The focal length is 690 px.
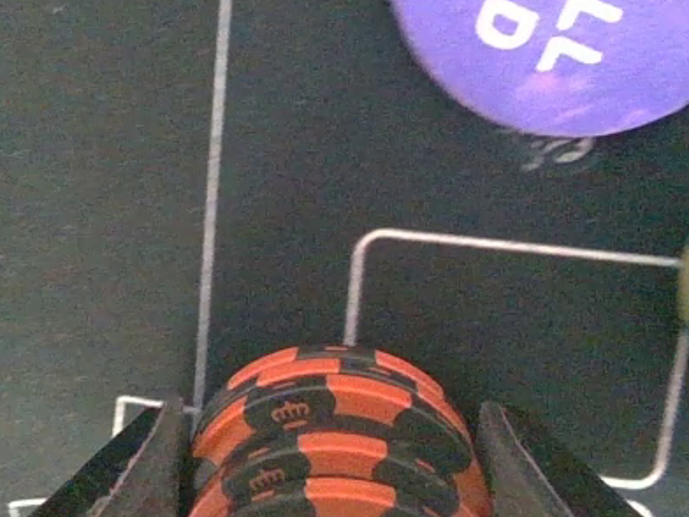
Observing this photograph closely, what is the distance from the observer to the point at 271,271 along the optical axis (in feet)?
0.319

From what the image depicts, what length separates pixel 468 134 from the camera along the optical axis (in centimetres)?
9.2

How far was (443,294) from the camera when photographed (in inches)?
3.81

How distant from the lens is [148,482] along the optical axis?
0.072 metres

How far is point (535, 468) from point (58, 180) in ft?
0.236

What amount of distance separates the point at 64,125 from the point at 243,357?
0.042 metres

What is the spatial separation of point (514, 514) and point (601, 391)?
41 mm

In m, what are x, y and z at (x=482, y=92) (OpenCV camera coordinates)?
(0.018, -0.021, 0.087)

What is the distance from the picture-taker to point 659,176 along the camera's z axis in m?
0.092

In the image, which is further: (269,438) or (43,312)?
(43,312)

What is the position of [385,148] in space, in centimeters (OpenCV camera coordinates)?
(0.6, -1.5, 9.3)

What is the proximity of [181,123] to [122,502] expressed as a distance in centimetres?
4.9

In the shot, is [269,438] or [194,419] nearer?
[269,438]

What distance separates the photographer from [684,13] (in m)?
0.082

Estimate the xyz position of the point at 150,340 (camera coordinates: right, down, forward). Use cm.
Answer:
(-2.8, 1.2, 10.1)

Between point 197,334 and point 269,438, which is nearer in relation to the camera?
point 269,438

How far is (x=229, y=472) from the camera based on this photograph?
0.254 ft

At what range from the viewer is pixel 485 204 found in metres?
0.094

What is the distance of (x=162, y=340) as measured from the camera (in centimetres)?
10.1
